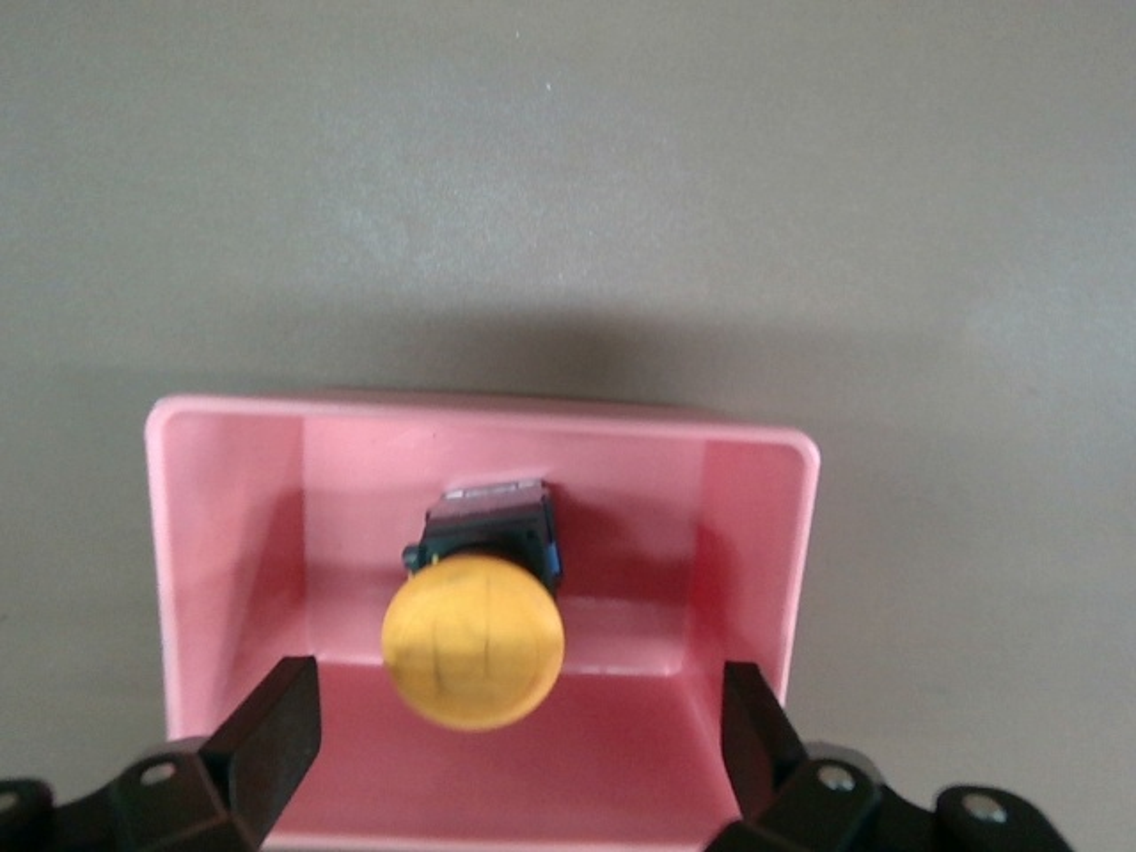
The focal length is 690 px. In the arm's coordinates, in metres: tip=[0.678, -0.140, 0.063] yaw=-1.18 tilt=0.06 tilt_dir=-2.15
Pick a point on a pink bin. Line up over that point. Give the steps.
Pink bin: at (781, 533)
Going straight down, the gripper lands at: (527, 678)
Gap right in the picture ~ 0.060 m
Gap up in the picture ~ 0.035 m
Picture right, in the arm's axes = (cos(yaw), sin(yaw)) = (cos(-1.18), sin(-1.18)) = (0.381, -0.925)
Picture up, in the arm's axes = (-sin(yaw), cos(yaw)) = (0.925, 0.381)
Move = gap right * picture right + gap up * picture up = 0.060 * (0.381, -0.925) + 0.035 * (0.925, 0.381) = (0.055, -0.042) m
Target = tip + move = (0.678, -0.140) + (0.055, -0.042) = (0.733, -0.182) m
Distance to move = sqrt(0.055**2 + (-0.042)**2) = 0.069 m
Lined up before the move (within 0.02 m)? 0.069 >= 0.02, so no
